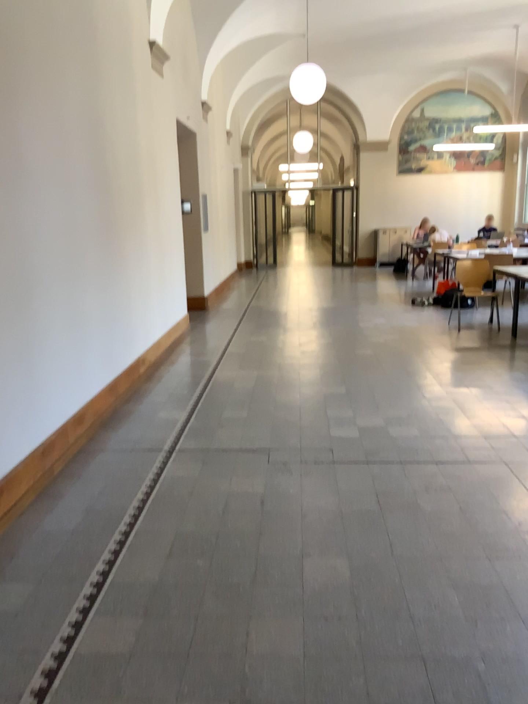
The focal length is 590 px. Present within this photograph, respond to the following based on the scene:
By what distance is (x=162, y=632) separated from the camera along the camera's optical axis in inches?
84.3

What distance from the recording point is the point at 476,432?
13.1 ft

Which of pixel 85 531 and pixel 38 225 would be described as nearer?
pixel 85 531

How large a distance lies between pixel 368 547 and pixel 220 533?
2.29 ft

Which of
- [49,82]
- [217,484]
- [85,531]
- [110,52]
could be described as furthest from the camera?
[110,52]

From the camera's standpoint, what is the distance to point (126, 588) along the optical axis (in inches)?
94.8

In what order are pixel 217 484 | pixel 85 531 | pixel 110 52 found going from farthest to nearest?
pixel 110 52, pixel 217 484, pixel 85 531

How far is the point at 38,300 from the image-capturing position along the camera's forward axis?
336 cm

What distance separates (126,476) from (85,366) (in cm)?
99

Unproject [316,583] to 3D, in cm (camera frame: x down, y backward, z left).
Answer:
(98, -241, -22)

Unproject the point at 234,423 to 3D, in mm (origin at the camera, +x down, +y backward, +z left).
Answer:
(578, -4297, 212)

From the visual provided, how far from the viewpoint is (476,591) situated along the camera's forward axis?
2332 millimetres

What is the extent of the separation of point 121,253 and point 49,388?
1788 mm

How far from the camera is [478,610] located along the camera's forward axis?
2221 mm

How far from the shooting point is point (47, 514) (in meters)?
3.04

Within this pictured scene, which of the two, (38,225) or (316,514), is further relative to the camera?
(38,225)

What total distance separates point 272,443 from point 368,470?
73cm

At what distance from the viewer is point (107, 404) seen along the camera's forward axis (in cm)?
456

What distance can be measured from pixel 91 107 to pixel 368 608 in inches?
150

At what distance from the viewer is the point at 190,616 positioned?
223 centimetres

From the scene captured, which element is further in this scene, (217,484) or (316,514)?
(217,484)

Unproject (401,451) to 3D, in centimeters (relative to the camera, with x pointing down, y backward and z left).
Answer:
(67, -371, -87)

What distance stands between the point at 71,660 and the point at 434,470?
219 cm
